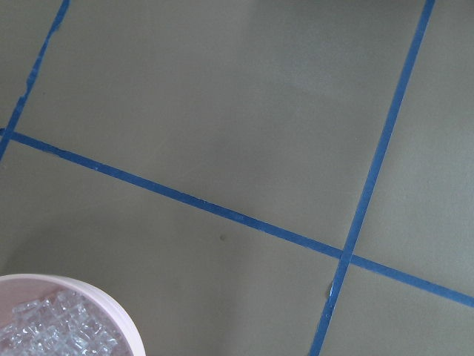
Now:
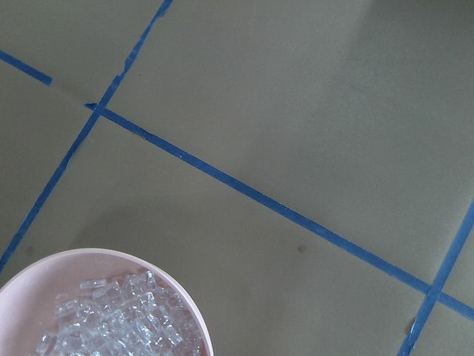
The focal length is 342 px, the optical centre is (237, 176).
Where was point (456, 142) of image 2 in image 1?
[350, 116]
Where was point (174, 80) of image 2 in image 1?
[78, 94]
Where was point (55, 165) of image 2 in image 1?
out of view
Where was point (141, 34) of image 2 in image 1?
[38, 52]
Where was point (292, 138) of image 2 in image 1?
[201, 134]
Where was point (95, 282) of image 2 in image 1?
[28, 304]
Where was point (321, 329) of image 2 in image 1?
[250, 308]
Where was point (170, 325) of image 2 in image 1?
[104, 332]
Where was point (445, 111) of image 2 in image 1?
[337, 88]
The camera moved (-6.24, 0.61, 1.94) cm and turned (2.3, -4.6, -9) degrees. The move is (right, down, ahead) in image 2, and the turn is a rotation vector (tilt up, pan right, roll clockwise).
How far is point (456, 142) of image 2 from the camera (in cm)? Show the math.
Same point in image 1: (350, 116)
Lens distortion: small
Without the rotation = (350, 116) rotated by (-2.3, 4.6, 9) degrees = (388, 149)
Shift in x = 388 - 456 = -68 px
Pixels from centre = 388 - 237 = 151 px
Depth = (focal length × move right - pixels from centre × move ahead) / shift = (342 × (-6.24) - 151 × 1.94) / (-68) = (-2134.08 - 292.94) / (-68) = -2427.02 / (-68) = 35.7 cm
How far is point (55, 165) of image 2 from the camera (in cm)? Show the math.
Same point in image 1: out of view, so can't triangulate
Depth ≈ 39.0 cm
